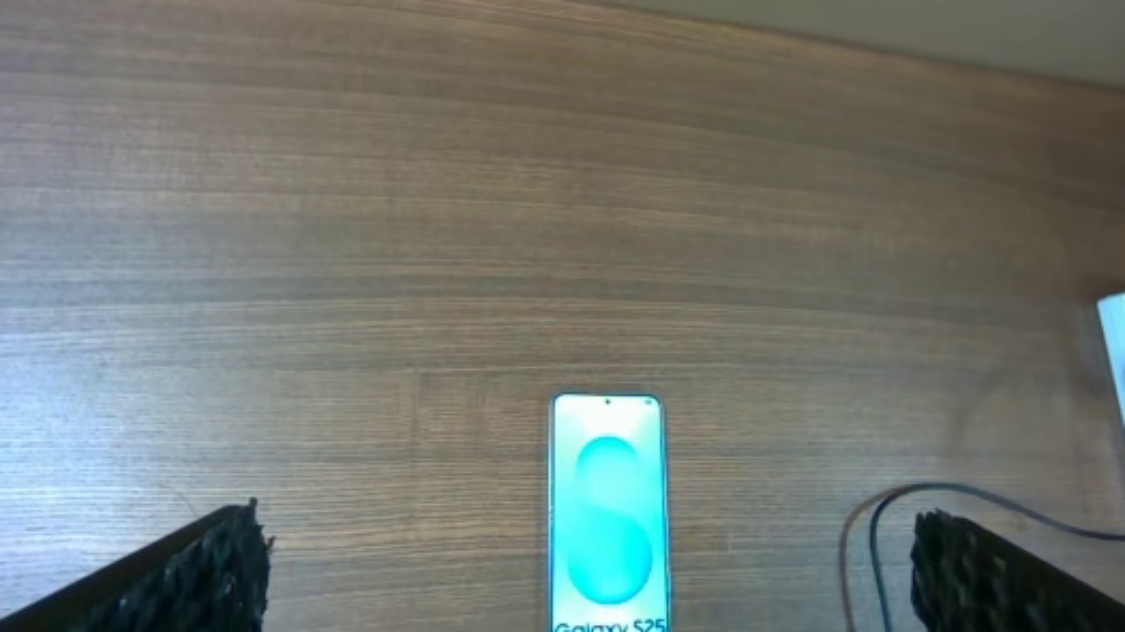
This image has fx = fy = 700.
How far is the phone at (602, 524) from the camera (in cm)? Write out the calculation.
Real size ≈ 7.0 cm
Edge pixels: (549, 524), (667, 524)
Size in the image = 667 - 549 = 118 px
Depth = focal length * real size / size in the image = 700 * 7.0 / 118 = 41.5 cm
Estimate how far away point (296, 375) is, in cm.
39.3
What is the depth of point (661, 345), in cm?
45.6
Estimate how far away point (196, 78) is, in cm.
42.8
